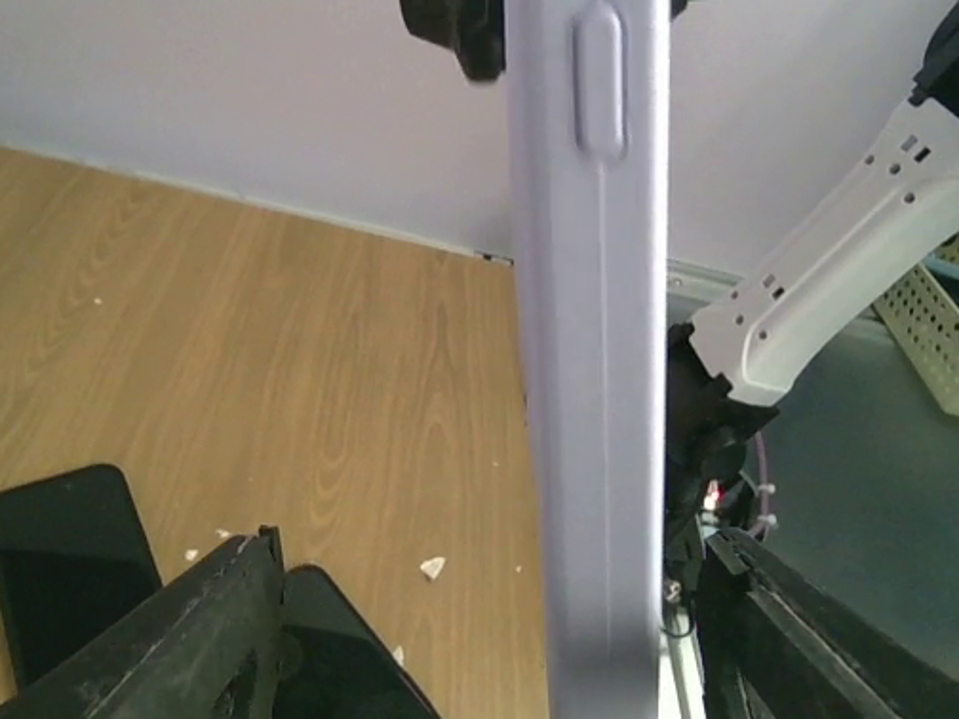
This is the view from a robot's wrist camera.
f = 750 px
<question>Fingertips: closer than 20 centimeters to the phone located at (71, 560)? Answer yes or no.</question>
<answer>no</answer>
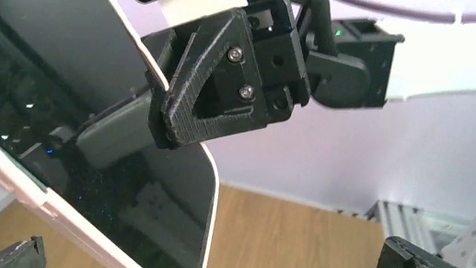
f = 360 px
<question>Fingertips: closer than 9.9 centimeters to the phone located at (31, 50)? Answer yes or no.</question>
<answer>yes</answer>
